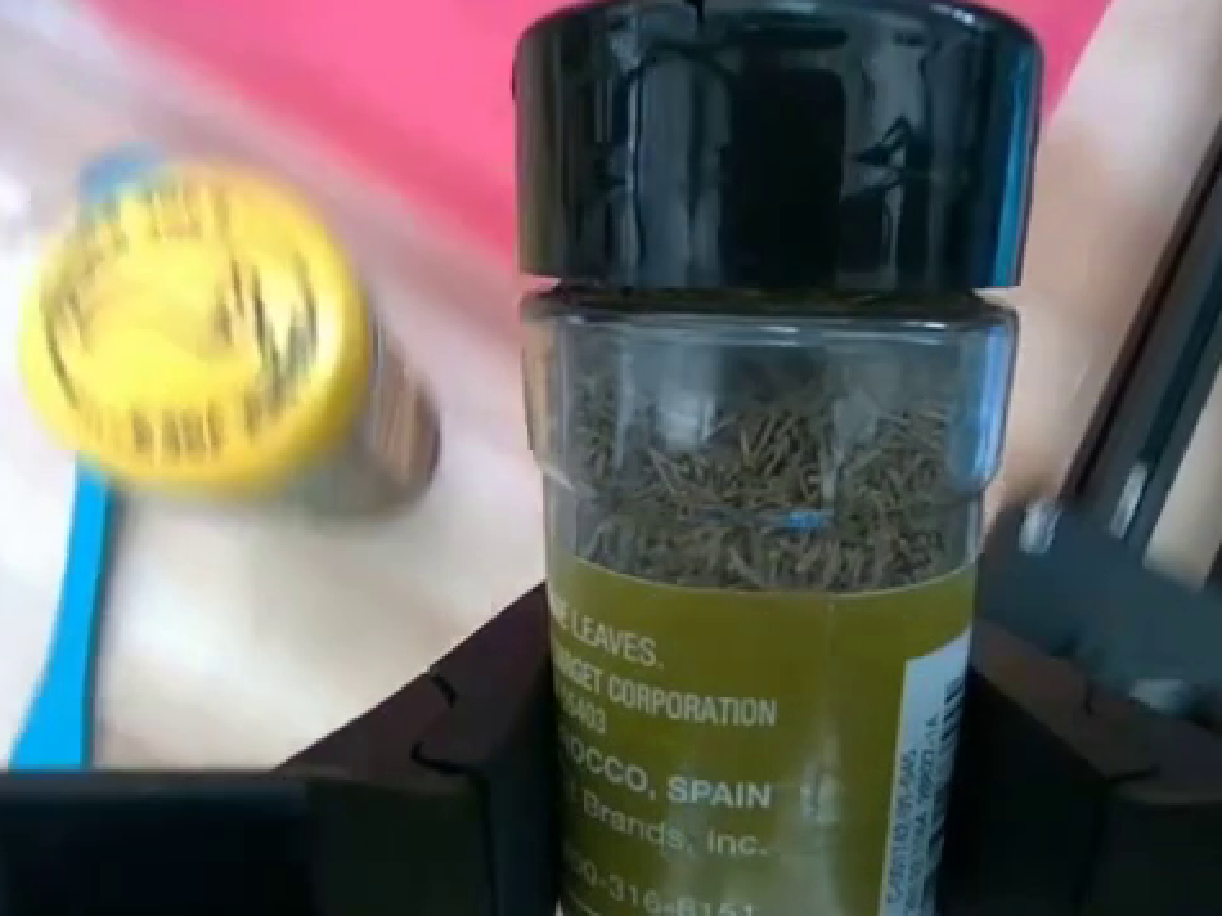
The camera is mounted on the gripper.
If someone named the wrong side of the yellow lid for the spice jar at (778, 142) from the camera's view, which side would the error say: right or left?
left
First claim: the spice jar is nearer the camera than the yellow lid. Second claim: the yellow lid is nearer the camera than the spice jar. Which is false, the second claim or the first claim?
the second claim
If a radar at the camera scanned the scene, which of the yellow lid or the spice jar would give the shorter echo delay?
the spice jar
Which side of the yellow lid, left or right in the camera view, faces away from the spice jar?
left
